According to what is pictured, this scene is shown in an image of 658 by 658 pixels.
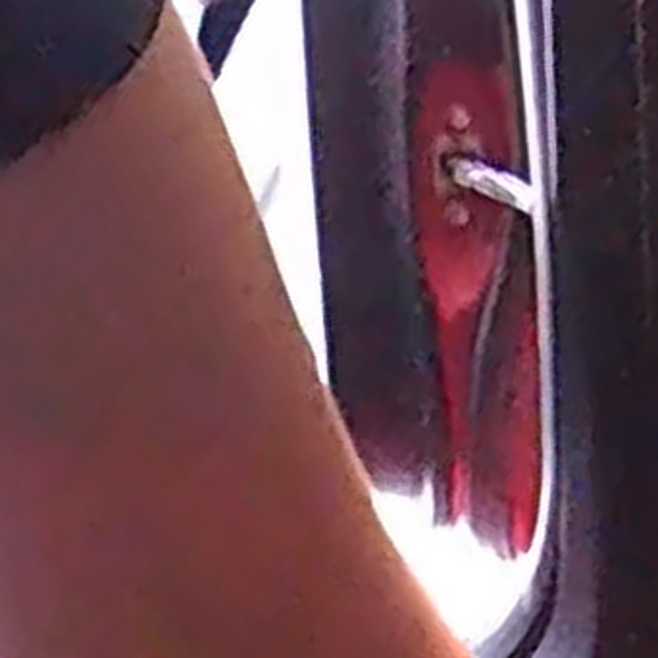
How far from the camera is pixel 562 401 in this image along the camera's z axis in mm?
681

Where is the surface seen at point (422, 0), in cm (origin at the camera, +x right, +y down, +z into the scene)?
(4.6, -16.2, 76.0)

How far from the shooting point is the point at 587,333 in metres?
0.65

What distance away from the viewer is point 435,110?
776 mm

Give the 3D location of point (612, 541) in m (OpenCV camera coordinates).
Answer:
(0.131, 0.099, 0.702)

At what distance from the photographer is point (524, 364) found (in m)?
0.81

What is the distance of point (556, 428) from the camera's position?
0.69 m

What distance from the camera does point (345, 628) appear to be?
0.809 feet

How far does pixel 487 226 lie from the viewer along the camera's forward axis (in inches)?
31.11

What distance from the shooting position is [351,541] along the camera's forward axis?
0.25 meters

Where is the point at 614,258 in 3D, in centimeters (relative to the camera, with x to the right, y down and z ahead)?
(11.7, -2.9, 62.1)

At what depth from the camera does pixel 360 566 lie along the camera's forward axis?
24.6 cm
